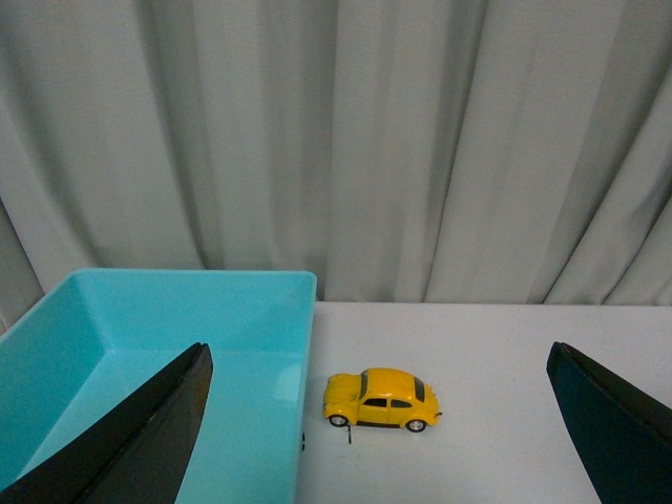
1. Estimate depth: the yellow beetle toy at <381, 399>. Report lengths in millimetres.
The yellow beetle toy at <381, 399> sits about 364 mm away.
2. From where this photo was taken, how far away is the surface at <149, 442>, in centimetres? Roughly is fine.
The depth is 7 cm.
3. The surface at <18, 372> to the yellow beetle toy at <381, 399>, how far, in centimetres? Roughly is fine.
It comes to 30 cm.
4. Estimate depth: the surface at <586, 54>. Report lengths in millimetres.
The camera is 361 mm from the surface at <586, 54>.
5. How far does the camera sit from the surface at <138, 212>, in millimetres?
The surface at <138, 212> sits about 465 mm away.
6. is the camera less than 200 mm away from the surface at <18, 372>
no
